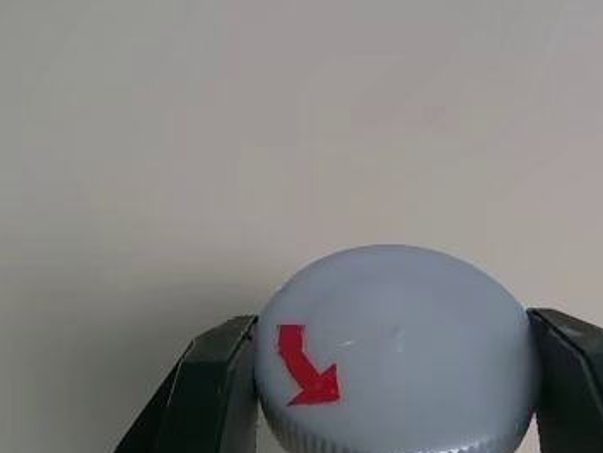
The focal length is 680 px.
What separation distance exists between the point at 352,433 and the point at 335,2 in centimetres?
30.7

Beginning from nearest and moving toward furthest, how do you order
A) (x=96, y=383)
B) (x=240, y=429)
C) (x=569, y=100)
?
(x=240, y=429) → (x=96, y=383) → (x=569, y=100)

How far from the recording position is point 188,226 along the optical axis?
0.26 meters

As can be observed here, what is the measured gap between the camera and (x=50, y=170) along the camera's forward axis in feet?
0.94

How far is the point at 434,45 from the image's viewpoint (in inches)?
13.41

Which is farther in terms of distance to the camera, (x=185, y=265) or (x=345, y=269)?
(x=185, y=265)

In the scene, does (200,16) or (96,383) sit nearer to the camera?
(96,383)

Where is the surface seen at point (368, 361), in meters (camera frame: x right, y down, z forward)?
(0.011, 0.022, 0.109)

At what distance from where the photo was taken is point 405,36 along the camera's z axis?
0.34 metres

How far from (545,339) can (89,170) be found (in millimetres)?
221

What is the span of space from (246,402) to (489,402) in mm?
39

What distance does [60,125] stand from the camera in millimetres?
307

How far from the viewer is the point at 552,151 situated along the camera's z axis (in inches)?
11.36

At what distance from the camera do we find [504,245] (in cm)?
25.5

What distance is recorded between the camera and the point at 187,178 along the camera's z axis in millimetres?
282

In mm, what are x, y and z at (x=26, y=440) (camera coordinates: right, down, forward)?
(-85, 66, 207)

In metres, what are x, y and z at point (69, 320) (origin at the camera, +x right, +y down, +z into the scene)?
(-0.081, 0.033, 0.236)

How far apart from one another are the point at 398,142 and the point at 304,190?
4.9 cm

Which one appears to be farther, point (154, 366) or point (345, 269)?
point (154, 366)

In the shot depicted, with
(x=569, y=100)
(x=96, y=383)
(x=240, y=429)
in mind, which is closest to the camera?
(x=240, y=429)

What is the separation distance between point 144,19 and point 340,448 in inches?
12.11

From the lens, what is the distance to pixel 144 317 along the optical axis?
237 mm

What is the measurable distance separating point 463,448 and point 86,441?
0.14 meters
